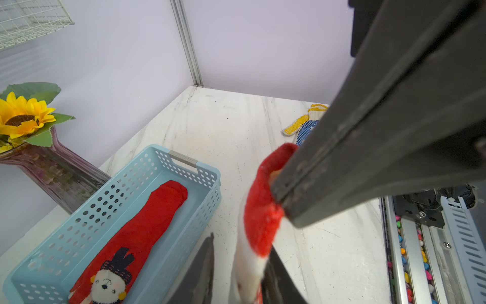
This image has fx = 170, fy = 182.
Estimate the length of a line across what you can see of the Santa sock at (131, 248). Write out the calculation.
True size ≈ 8.0 cm
Opposite edges: (114, 235), (146, 259)
Size in the image = √((146 - 114)² + (259 - 235)²) = 40 px
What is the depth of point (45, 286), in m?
0.28
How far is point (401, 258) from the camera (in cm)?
28.9
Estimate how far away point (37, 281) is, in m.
0.27
